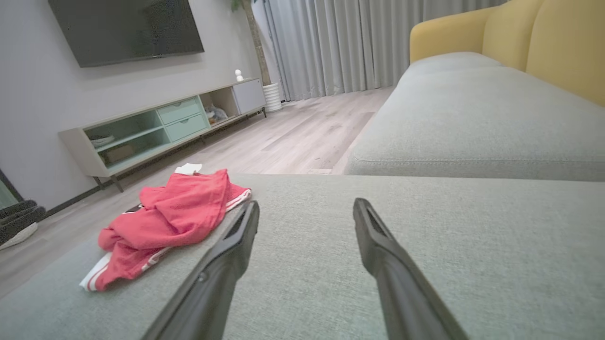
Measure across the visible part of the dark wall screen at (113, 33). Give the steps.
Physical span ≈ 120.5 cm
Edge pixels: (63, 33), (198, 33)
Span in pixels = 198 − 63 = 135 px
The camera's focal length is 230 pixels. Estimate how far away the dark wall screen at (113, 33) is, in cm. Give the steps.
Distance = focal length × physical span / span in pixels = 230 × 120.5 / 135 = 205.3 cm
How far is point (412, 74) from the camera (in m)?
1.426
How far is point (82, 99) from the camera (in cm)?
172.1
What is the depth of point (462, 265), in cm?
17.7
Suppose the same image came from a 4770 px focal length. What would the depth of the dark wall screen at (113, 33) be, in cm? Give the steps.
Distance = focal length × physical span / span in pixels = 4770 × 120.5 / 135 = 4257.7 cm
